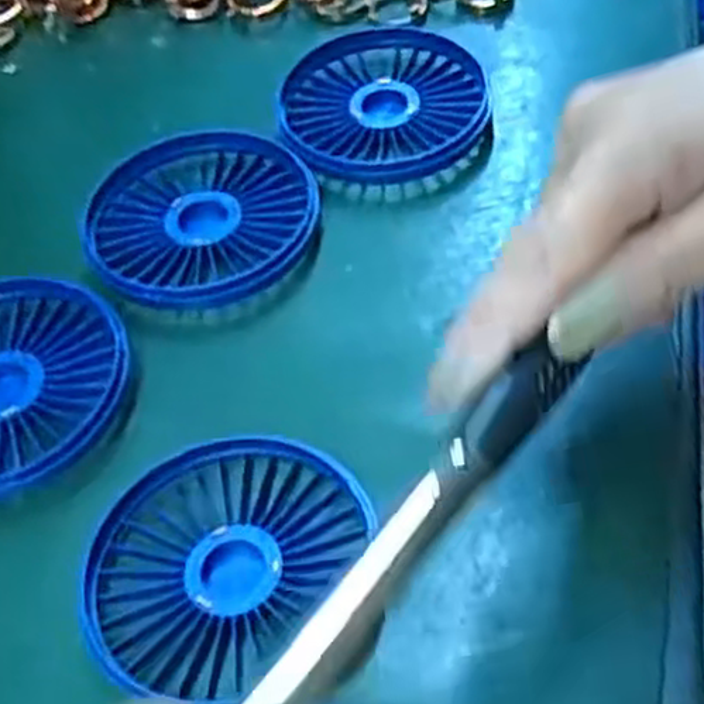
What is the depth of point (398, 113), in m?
0.413
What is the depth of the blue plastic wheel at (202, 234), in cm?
38.4
